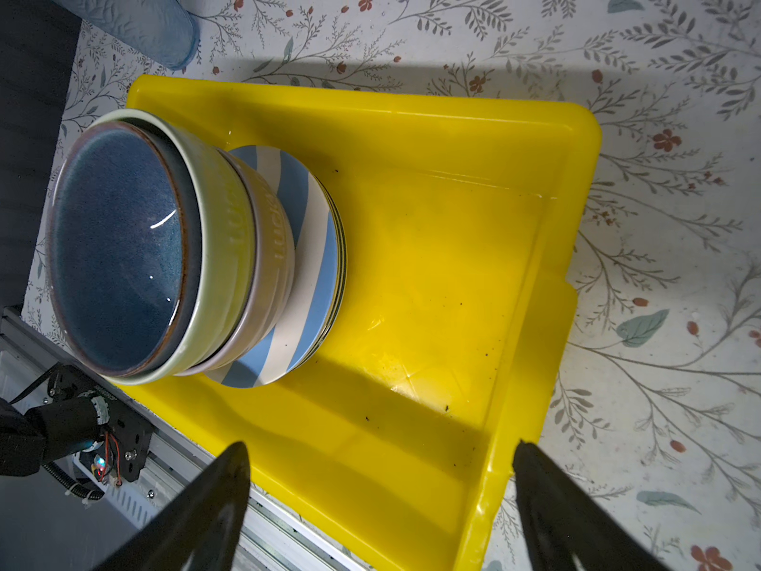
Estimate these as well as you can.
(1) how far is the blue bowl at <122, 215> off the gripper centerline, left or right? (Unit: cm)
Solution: 18.9 centimeters to the left
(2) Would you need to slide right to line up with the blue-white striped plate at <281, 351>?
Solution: Nope
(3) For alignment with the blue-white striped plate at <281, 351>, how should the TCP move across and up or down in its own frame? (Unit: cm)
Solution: 8.2 centimeters to the left / 8.3 centimeters down
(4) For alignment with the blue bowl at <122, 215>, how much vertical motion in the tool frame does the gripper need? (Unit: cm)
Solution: 2.0 centimeters up
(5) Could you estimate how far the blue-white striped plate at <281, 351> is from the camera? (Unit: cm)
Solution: Approximately 26.6 centimeters
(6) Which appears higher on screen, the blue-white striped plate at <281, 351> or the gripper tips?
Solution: The blue-white striped plate at <281, 351>
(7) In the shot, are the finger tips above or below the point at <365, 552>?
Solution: Above
